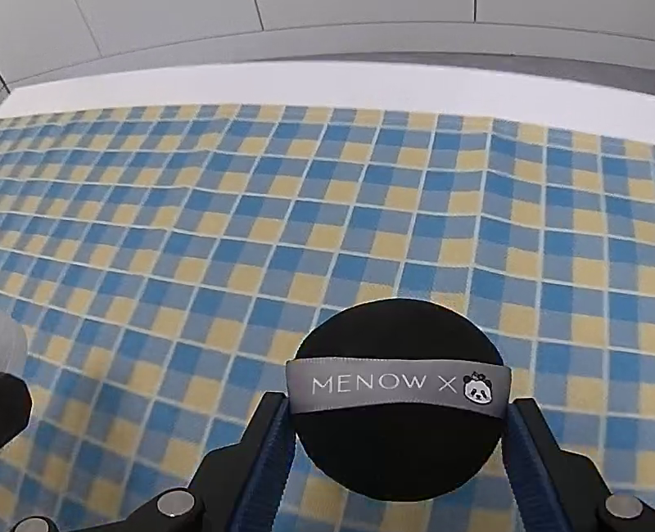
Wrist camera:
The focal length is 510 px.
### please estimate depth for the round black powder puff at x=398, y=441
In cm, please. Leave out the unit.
10.9

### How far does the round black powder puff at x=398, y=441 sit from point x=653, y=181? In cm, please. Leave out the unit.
19.4

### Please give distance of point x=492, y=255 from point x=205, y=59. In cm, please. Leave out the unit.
113.1

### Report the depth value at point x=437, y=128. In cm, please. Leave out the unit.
25.1

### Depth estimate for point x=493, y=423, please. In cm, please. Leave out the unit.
10.7

